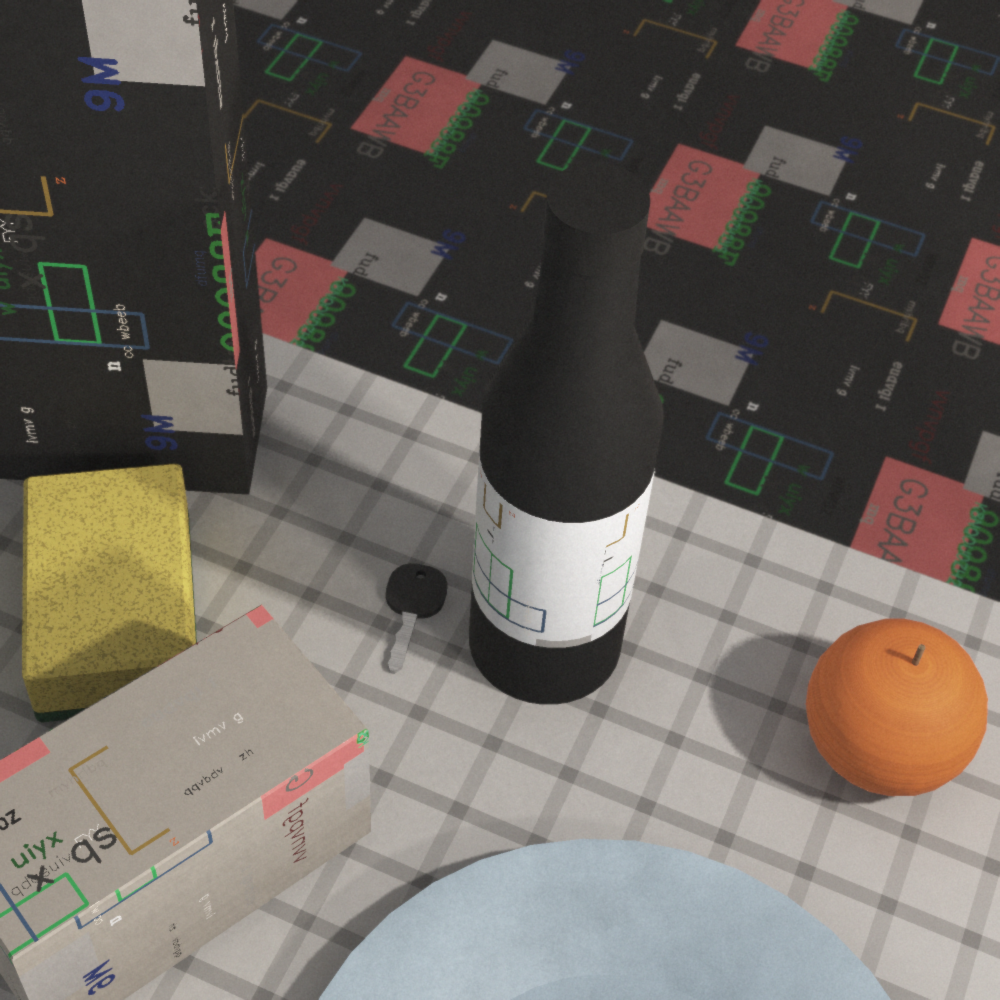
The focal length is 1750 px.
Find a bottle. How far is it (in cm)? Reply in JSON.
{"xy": [567, 453], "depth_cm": 55.4}
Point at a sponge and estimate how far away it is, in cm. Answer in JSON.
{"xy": [103, 583], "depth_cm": 65.3}
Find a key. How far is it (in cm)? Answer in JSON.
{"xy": [413, 603], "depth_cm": 68.9}
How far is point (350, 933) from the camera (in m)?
0.607
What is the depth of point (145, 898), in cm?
54.9
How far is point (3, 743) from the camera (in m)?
0.646
